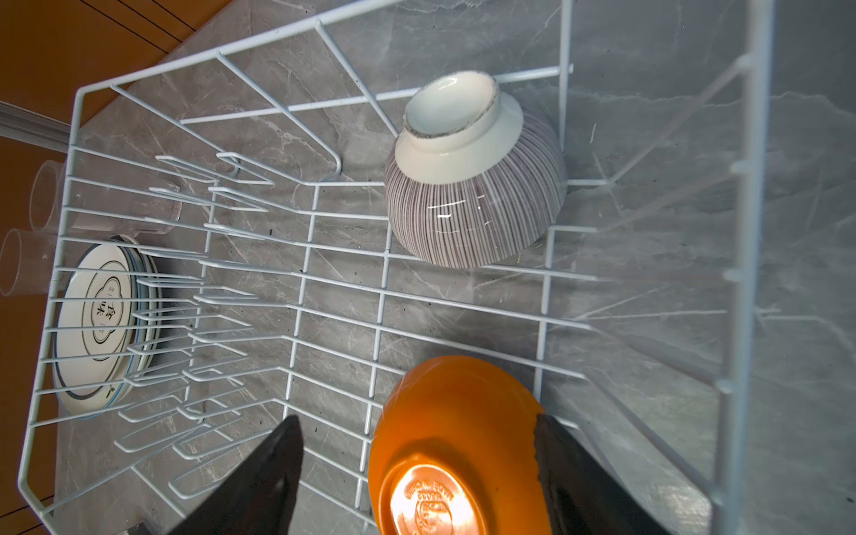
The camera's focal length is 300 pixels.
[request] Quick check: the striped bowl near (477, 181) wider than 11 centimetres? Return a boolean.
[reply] false
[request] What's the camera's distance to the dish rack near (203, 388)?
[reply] 34.2 centimetres
